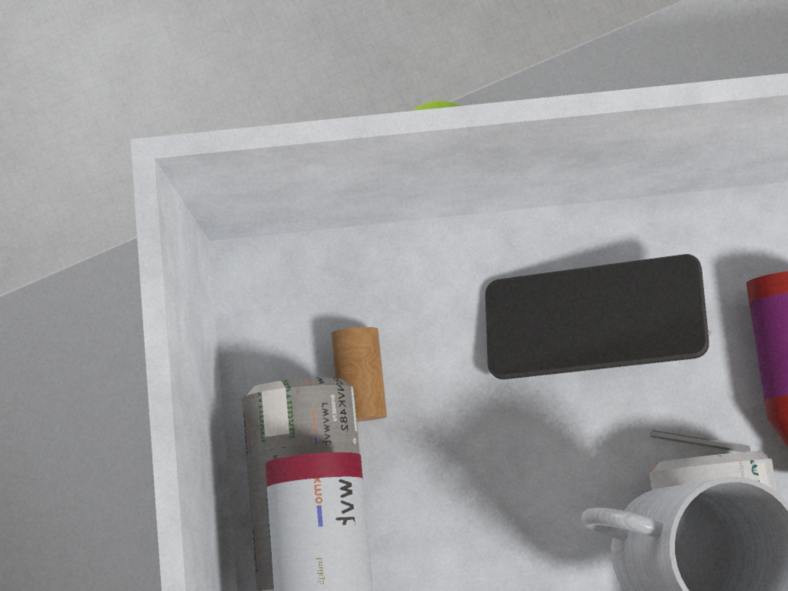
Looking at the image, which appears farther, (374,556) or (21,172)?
(21,172)

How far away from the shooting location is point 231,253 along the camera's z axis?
95.5 centimetres

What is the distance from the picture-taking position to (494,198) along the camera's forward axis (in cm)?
92.0

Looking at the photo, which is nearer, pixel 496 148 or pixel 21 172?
pixel 496 148

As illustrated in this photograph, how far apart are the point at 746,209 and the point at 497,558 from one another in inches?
12.43

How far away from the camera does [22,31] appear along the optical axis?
5.836 ft

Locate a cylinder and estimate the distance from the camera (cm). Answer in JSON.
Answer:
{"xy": [361, 369], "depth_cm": 90.5}

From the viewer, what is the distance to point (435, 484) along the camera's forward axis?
3.031 ft

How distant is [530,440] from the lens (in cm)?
92.9

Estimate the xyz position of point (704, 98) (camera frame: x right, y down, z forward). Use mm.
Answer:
(180, -114, 747)

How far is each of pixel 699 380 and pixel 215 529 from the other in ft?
1.19

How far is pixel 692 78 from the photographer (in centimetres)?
98.0

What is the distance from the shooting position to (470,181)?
0.86m

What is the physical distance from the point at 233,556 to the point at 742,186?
45.9 cm

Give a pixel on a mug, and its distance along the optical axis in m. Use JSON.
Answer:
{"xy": [708, 539], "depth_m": 0.829}

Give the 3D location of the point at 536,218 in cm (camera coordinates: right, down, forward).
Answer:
(10.6, -5.7, 95.8)

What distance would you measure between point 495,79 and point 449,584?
0.99 m

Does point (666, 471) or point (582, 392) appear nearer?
point (666, 471)

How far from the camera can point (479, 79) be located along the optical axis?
5.783 ft
